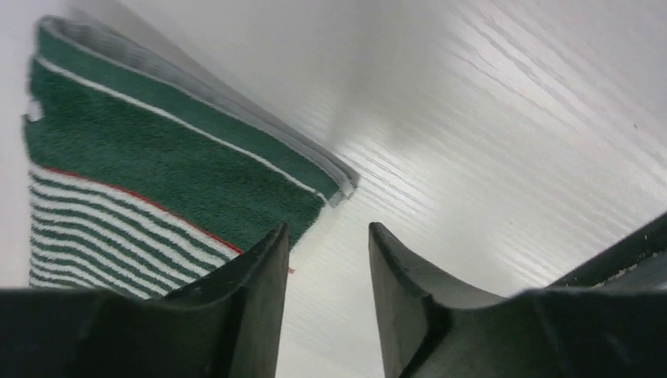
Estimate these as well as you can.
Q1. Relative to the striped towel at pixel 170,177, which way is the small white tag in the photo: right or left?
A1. Left.

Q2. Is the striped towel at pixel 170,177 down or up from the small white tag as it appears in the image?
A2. Down.

